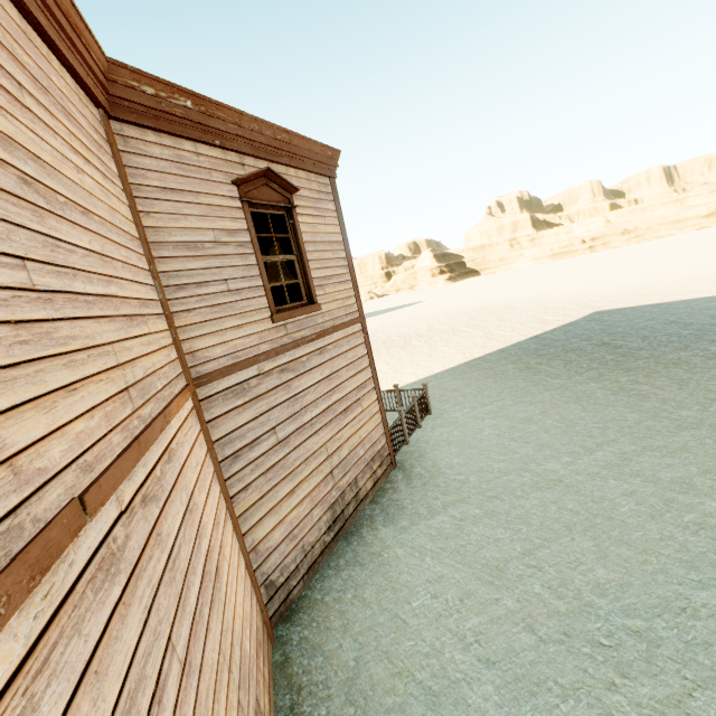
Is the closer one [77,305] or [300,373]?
[77,305]

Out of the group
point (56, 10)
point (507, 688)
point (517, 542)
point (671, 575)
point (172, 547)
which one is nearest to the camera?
point (172, 547)

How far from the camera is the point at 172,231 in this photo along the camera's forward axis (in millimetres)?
4250

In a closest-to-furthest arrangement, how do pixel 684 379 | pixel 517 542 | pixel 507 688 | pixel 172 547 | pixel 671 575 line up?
pixel 172 547, pixel 507 688, pixel 671 575, pixel 517 542, pixel 684 379

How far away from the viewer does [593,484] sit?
21.3ft

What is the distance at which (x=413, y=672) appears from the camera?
4090mm

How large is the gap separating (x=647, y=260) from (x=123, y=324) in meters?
54.4

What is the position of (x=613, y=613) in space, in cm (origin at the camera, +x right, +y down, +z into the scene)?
(303, 303, 424)

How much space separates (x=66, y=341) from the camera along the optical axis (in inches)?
74.4

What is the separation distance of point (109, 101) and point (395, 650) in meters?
6.95

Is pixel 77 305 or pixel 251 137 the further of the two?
pixel 251 137

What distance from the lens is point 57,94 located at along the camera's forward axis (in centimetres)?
266

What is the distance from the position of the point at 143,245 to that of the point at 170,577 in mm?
3189

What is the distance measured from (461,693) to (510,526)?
270cm

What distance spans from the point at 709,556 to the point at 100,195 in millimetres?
7987

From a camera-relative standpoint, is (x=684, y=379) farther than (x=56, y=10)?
Yes

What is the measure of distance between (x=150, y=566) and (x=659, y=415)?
33.7 ft

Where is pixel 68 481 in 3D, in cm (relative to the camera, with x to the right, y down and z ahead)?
(-129, 55, 160)

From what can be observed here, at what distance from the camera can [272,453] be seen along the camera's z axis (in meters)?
5.29

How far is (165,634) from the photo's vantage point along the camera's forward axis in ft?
6.82

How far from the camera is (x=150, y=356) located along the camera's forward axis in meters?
3.13

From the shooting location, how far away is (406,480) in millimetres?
7961

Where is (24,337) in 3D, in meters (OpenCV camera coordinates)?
(-1.46, -0.09, 1.57)
